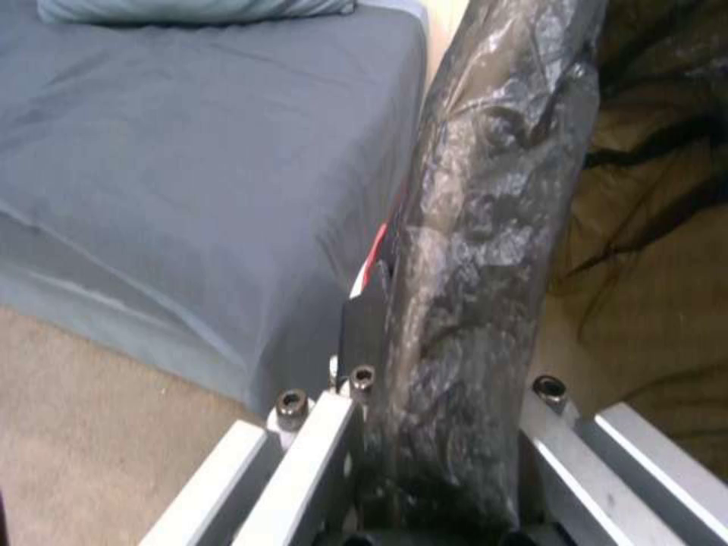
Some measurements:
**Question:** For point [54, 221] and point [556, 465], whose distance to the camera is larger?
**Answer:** Point [54, 221] is further.

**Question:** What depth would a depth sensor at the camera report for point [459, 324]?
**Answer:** Looks like 7.4cm.

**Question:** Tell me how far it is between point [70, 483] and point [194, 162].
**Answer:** ~41.2cm

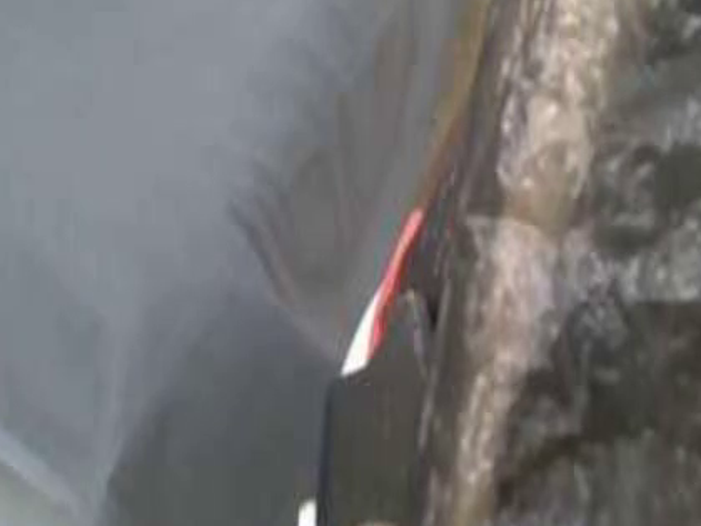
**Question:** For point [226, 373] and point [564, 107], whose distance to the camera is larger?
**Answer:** Point [226, 373] is further.

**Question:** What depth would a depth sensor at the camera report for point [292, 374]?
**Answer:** Looks like 40.1cm.

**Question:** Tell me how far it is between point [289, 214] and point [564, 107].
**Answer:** ~33.3cm

